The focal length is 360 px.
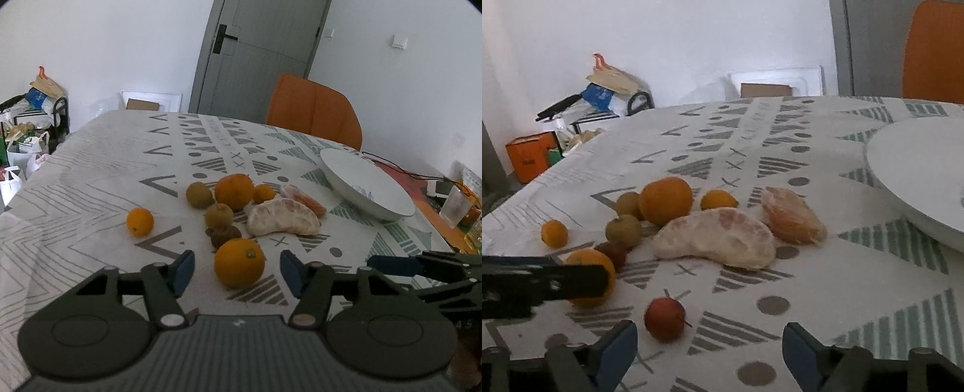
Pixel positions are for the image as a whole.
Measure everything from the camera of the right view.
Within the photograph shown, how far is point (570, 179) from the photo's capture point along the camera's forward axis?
41.7cm

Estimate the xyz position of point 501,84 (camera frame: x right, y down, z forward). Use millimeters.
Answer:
(-1551, -846, 2171)

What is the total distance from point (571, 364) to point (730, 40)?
66.98 inches

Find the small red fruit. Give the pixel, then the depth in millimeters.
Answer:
[665,319], 176 millimeters

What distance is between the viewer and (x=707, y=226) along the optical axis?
0.241m

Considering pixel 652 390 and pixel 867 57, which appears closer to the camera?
pixel 652 390

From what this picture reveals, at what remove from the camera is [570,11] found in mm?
1769

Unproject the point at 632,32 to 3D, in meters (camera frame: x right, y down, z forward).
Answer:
(-0.458, -0.863, 1.731)

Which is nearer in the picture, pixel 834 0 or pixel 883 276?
pixel 883 276

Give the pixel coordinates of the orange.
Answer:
(591, 257)

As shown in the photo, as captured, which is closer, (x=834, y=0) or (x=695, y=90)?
(x=834, y=0)

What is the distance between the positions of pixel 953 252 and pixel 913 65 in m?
0.490

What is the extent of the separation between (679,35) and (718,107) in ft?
4.326

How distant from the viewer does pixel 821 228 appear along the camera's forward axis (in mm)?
231

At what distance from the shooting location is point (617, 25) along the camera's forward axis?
1733 mm

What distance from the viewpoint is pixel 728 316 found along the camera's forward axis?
0.621ft

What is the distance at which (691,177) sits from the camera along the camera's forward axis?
347 millimetres

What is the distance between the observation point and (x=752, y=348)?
16.7cm

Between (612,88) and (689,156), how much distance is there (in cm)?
157.0
